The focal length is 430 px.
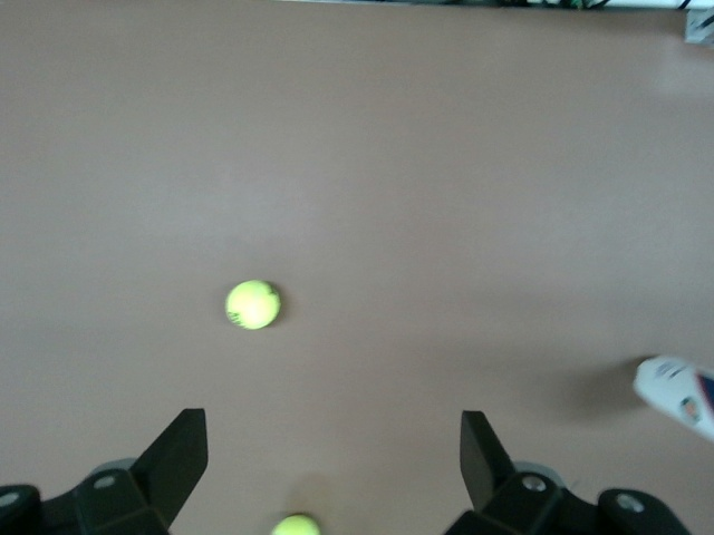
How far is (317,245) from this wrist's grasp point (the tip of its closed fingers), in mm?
489

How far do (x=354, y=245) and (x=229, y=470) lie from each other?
1.309 feet

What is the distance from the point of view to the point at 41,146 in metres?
0.647

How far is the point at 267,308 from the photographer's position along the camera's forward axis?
0.608m

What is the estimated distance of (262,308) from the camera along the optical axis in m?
0.603

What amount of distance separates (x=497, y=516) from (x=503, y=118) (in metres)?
0.620

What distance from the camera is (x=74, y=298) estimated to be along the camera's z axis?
2.163 ft

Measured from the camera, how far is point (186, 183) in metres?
0.642

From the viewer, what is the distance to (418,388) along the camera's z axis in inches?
25.44

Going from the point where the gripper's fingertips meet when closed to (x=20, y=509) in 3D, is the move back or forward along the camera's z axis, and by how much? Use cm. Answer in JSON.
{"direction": "back", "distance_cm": 6.9}

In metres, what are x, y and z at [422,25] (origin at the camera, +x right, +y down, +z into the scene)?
(0.089, -0.355, 0.616)

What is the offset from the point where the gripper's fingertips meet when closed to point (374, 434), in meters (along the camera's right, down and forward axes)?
(0.031, 0.183, 0.489)

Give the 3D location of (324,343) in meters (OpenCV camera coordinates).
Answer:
(-0.054, 0.107, 0.648)

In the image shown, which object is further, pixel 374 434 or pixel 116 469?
pixel 374 434

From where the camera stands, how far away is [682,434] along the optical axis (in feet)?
2.082

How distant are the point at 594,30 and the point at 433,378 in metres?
0.550

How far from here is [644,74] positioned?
0.608 meters

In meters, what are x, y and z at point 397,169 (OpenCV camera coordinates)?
(0.054, -0.149, 0.629)

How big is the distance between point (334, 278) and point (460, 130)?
11.07 inches

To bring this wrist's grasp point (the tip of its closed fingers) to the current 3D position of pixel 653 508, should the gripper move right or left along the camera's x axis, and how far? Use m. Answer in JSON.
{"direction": "right", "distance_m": 0.074}

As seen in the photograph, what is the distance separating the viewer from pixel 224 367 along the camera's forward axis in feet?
2.154

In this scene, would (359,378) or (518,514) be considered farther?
(359,378)

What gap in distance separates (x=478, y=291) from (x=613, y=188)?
0.243m

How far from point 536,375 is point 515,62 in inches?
17.89
